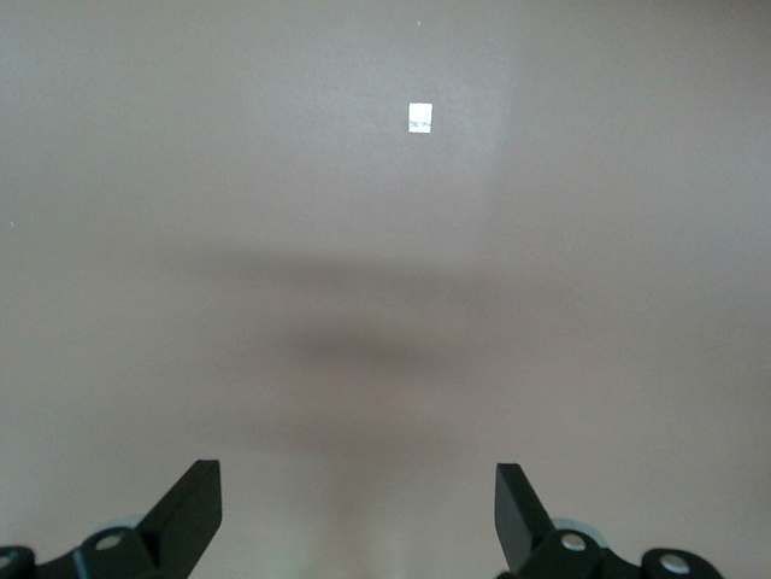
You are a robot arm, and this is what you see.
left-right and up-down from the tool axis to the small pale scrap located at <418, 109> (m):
0.041 to the right and 0.231 up
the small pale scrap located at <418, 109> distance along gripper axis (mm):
357
